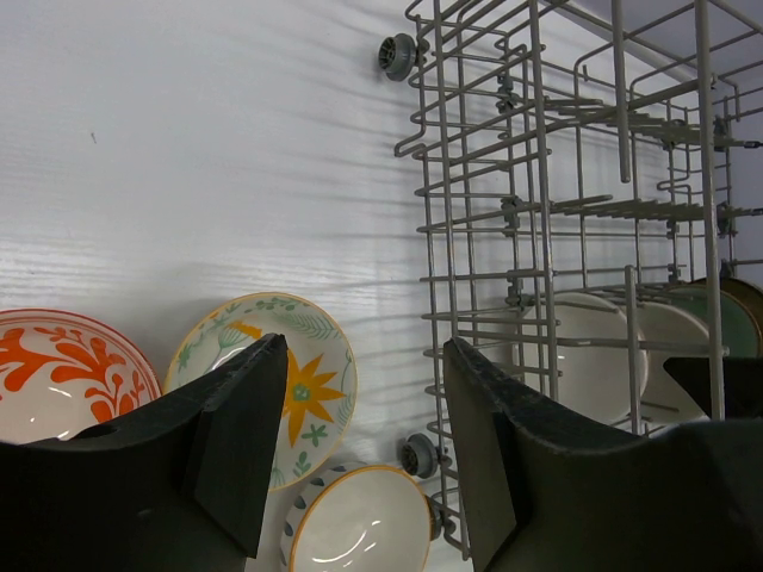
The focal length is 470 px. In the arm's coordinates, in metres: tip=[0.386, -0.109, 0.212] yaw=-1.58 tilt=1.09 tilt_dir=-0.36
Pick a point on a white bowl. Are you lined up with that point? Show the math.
White bowl: at (359, 517)
Spot straight below the gripper: (223, 340)
Gap right in the picture ≈ 0.105 m
Gap up in the picture ≈ -0.135 m
Picture right, in the arm's axes = (cos(yaw), sin(yaw)) = (cos(-1.58), sin(-1.58)) = (-0.009, -1.000)
Picture up, in the arm's axes = (-sin(yaw), cos(yaw)) = (1.000, -0.009)
Move = gap right × picture right + gap up × picture up = 0.105 × (-0.009, -1.000) + (-0.135) × (1.000, -0.009) = (-0.136, -0.104) m
Goal = tip + move = (0.386, -0.109) + (-0.136, -0.104) = (0.250, -0.213) m
Length of the move = √((-0.136)² + (-0.104)²) = 0.171 m
Lined up (within 0.02 m)? 0.171 ≥ 0.02, so no
